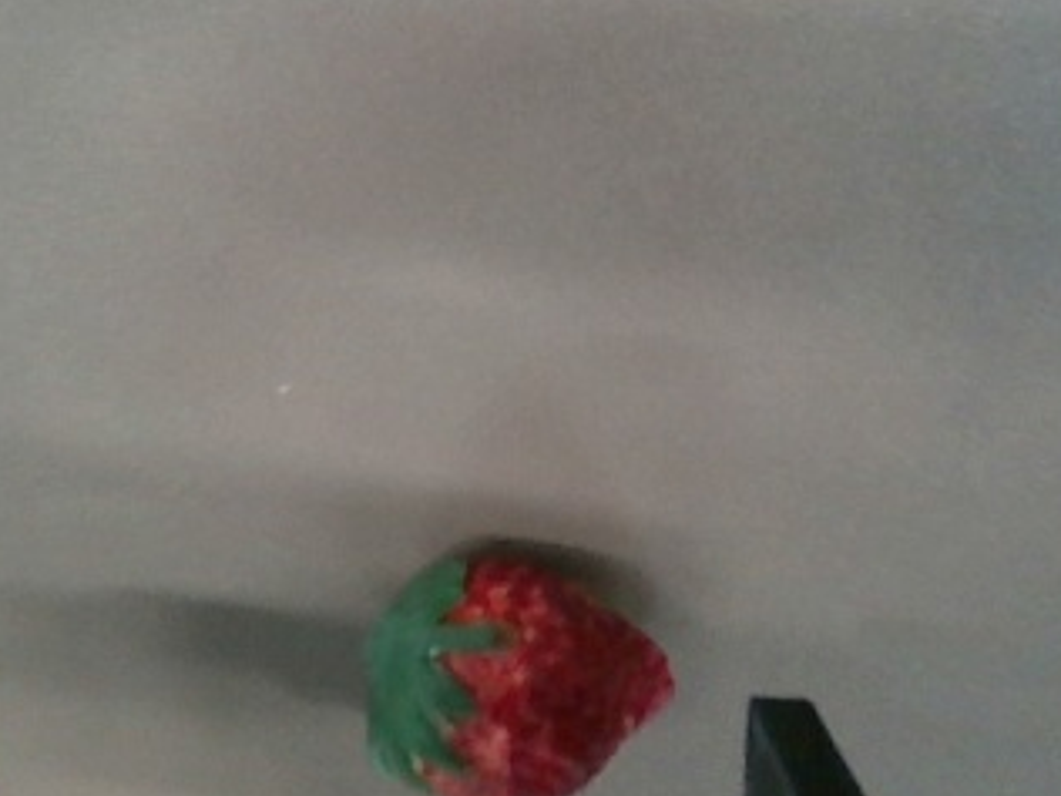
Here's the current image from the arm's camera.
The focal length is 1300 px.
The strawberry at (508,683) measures three centimetres across.
